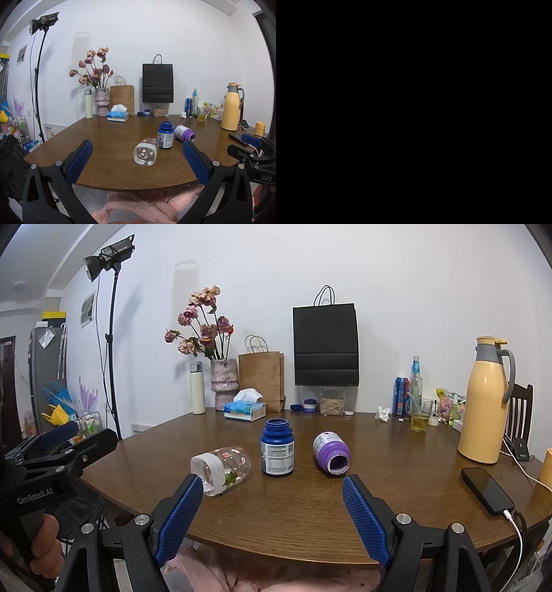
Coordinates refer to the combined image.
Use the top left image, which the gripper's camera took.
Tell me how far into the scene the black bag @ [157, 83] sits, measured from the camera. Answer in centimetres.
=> 80.9 cm.
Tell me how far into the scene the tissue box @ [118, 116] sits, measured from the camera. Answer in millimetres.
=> 720 mm.
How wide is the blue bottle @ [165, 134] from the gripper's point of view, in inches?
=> 2.4 in.
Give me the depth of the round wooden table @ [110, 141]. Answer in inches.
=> 16.8 in.
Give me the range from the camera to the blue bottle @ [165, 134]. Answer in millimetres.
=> 359 mm.
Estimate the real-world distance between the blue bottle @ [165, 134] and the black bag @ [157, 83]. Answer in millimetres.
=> 543 mm.
